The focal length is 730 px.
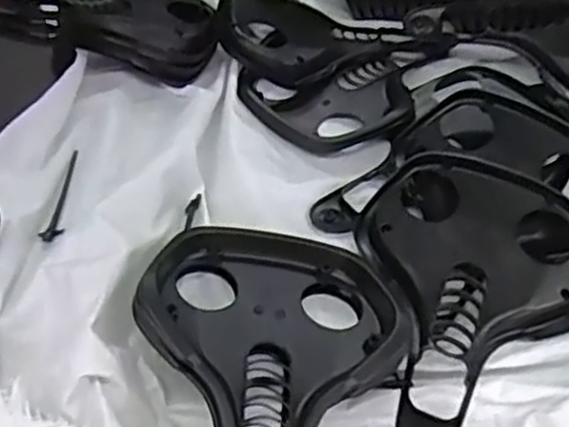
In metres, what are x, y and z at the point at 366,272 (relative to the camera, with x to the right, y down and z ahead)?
(0.058, 0.042, 0.531)

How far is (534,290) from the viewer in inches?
21.33

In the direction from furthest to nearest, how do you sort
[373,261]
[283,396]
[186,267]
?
[373,261], [186,267], [283,396]

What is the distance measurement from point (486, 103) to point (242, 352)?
1.018ft

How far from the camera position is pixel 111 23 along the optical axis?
0.664 metres

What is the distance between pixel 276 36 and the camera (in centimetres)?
73.0

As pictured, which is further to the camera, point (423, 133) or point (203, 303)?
point (423, 133)

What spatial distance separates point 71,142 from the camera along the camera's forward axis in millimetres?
635

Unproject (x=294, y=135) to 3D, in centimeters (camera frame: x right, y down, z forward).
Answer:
(0.9, -7.2, 67.8)

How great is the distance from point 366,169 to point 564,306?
203 millimetres

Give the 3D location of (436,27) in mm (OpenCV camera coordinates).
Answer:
(158, -195, 767)

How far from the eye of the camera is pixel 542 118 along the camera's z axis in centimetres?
63.5

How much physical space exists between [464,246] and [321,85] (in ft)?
0.826

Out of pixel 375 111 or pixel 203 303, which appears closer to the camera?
pixel 203 303

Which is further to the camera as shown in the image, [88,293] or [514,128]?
[514,128]

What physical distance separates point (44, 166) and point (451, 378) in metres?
0.364

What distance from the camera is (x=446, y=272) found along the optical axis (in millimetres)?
547

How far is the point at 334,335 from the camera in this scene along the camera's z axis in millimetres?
507

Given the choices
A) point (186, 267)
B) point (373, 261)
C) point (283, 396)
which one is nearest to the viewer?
point (283, 396)

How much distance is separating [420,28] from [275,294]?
384 millimetres

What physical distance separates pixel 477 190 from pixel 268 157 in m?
0.176

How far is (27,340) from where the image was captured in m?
0.474

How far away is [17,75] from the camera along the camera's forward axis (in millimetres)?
701
